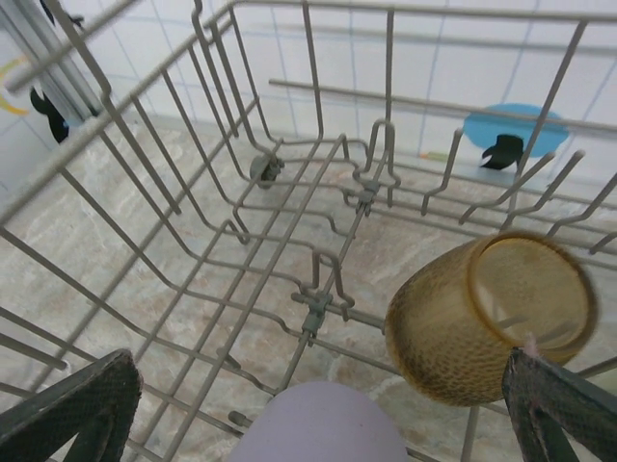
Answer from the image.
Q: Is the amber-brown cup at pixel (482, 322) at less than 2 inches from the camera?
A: No.
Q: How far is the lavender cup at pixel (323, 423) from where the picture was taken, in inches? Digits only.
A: 6
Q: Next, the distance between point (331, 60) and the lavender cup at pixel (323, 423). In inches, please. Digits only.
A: 13
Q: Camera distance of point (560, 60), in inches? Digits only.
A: 12
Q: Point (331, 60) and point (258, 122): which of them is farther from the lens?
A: point (258, 122)
